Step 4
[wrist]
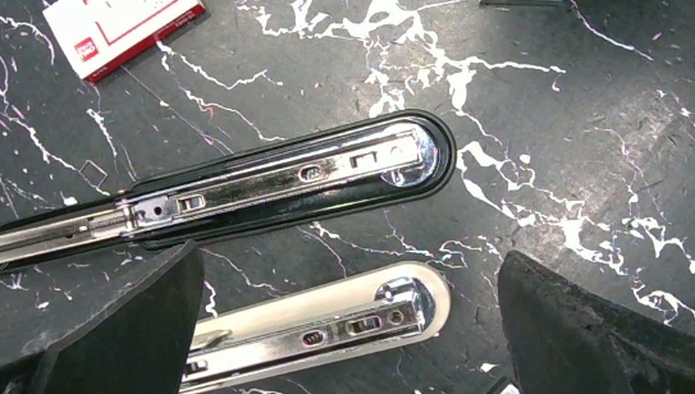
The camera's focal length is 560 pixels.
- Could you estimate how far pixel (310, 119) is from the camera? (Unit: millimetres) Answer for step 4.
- 264 millimeters
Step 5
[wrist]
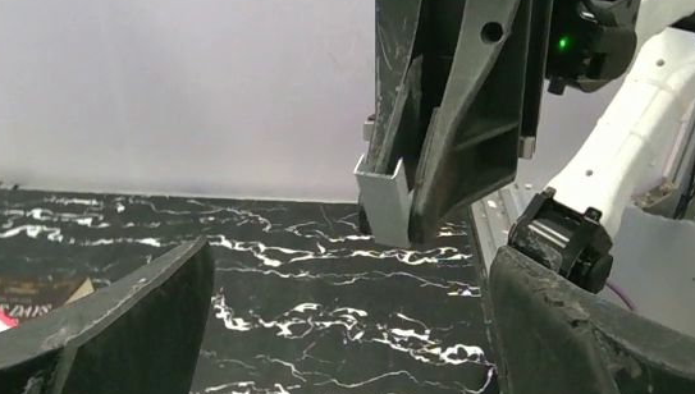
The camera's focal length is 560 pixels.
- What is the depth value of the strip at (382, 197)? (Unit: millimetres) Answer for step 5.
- 179 millimeters
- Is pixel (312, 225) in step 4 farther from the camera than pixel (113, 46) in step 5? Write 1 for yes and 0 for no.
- 0
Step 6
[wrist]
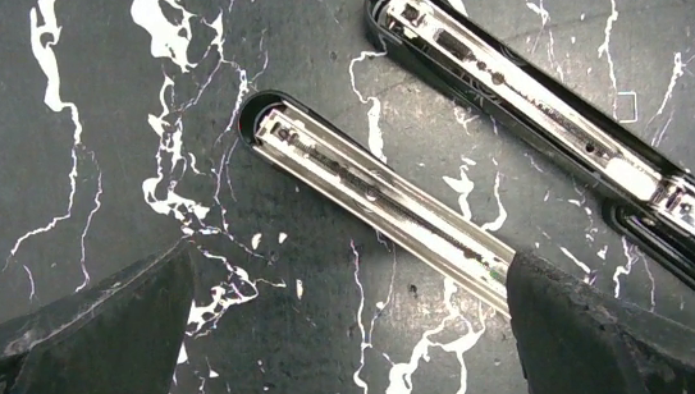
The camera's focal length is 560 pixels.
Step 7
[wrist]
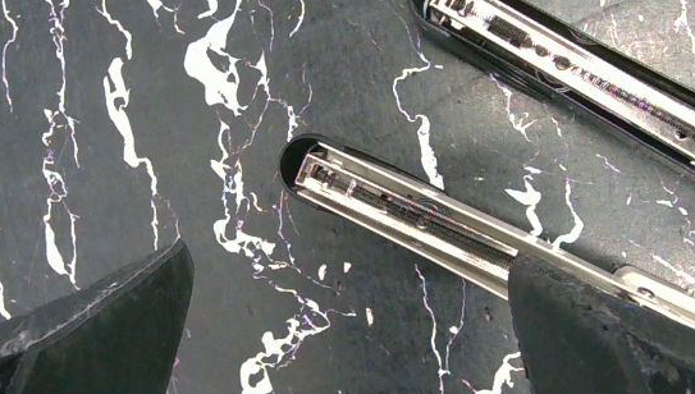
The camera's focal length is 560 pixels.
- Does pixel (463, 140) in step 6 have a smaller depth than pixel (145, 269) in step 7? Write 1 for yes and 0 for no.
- 0
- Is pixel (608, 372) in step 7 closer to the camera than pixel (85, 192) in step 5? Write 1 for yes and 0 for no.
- 1
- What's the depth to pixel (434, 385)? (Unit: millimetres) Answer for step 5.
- 516 millimeters
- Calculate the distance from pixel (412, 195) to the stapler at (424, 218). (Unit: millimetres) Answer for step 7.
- 11 millimeters
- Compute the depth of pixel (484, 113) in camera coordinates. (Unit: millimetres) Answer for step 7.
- 224 millimeters
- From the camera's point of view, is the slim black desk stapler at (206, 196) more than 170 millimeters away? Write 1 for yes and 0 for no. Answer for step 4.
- 1
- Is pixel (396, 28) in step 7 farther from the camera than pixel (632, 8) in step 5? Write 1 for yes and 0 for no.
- 0
